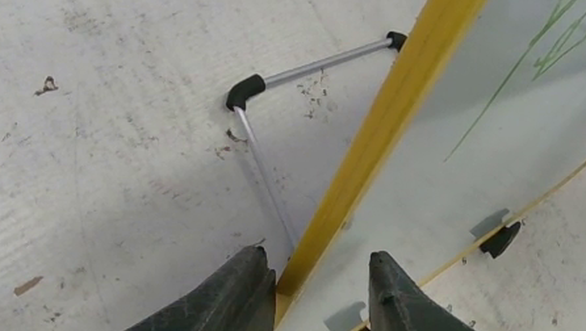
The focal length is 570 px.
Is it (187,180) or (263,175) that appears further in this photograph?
(263,175)

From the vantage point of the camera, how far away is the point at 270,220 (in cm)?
31.9

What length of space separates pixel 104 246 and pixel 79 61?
9.0 cm

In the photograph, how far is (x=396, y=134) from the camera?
0.10 metres

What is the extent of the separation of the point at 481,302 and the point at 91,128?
0.28 metres

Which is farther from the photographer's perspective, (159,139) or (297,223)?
(297,223)

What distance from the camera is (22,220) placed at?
0.26 meters

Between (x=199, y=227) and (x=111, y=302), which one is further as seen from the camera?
(x=199, y=227)

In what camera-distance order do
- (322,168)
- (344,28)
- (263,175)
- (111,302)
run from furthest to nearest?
(344,28) → (322,168) → (263,175) → (111,302)

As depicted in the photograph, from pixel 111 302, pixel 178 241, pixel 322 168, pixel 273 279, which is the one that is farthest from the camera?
pixel 322 168

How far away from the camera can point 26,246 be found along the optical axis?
25.5cm

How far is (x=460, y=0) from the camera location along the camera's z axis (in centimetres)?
8.7

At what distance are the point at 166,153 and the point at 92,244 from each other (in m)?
0.06

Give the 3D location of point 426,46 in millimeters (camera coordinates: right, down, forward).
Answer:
(22, -19, 93)

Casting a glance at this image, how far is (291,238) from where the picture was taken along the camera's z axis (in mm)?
322

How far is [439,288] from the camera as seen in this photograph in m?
0.37

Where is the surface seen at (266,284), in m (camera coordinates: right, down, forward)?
(-0.006, 0.027, 0.130)

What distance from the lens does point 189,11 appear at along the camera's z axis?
12.69 inches

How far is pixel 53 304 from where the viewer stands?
25.5 centimetres

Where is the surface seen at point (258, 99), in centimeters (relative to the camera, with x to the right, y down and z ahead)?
(-1.9, -3.8, 33.3)

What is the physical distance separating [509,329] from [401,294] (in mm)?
343

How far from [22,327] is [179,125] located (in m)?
0.12

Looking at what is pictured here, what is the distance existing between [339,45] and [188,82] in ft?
0.36
